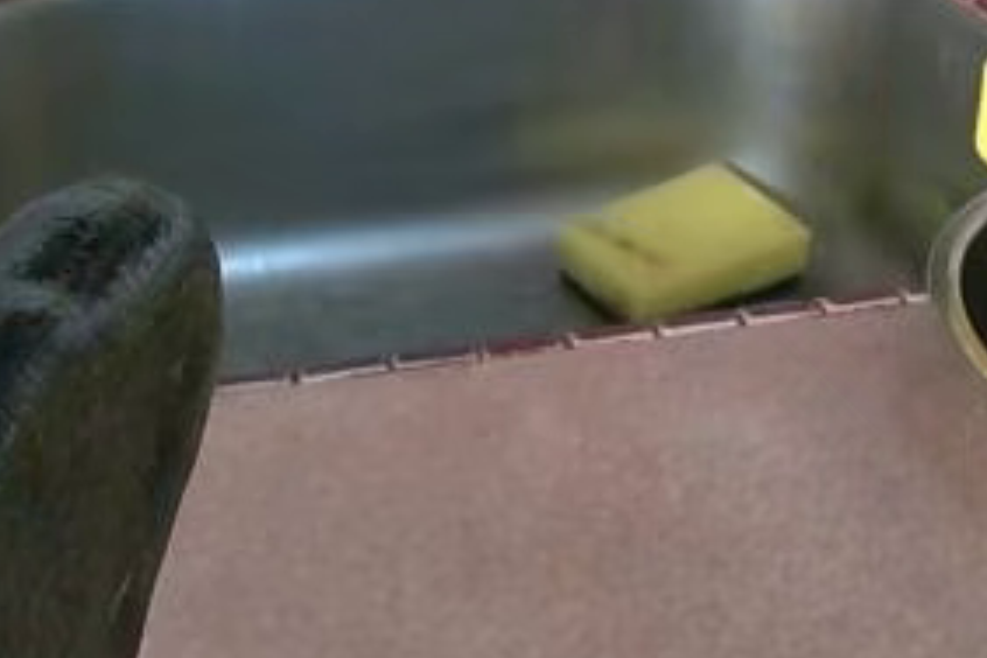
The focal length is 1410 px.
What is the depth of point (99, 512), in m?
0.080
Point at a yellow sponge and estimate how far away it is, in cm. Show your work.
Position in the image: (684, 243)
Opposite edges: (574, 289), (787, 209)
Span in the image = √((787 - 574)² + (289 - 209)²) = 228 px
Actual span ≈ 10.4 cm
Distance from the camera = focal length · actual span / span in the image = 1410 · 10.4 / 228 = 64.3 cm
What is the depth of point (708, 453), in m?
0.270
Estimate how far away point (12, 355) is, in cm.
7.3
